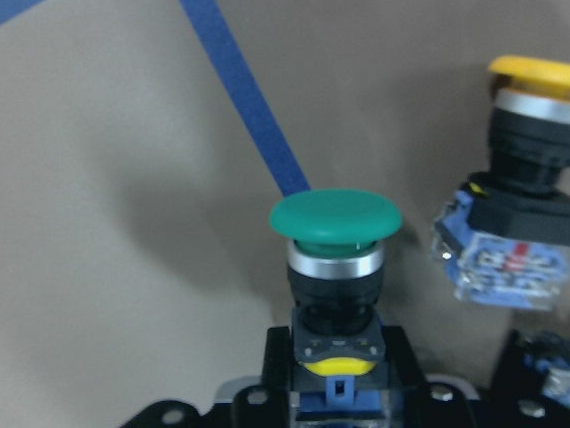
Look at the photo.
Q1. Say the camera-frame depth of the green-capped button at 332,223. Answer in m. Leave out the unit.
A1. 0.14

